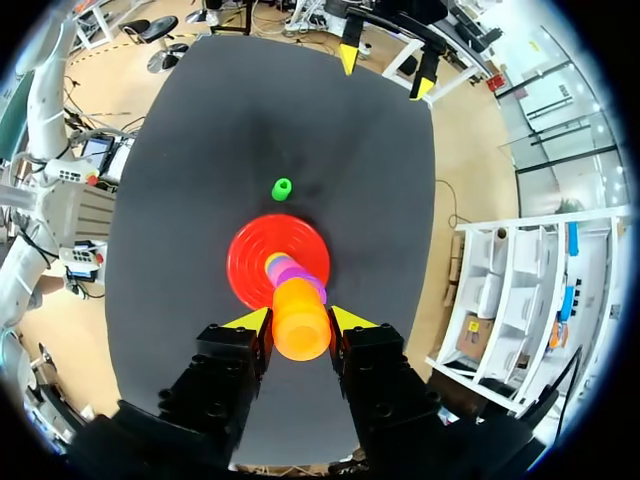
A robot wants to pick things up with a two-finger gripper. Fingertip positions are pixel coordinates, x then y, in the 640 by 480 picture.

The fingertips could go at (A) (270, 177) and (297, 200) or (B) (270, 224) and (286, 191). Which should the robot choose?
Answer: A

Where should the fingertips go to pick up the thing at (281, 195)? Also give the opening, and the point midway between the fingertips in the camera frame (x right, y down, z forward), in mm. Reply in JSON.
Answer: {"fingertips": [[268, 186], [293, 196]], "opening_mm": 45, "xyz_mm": [-43, -69, 338]}

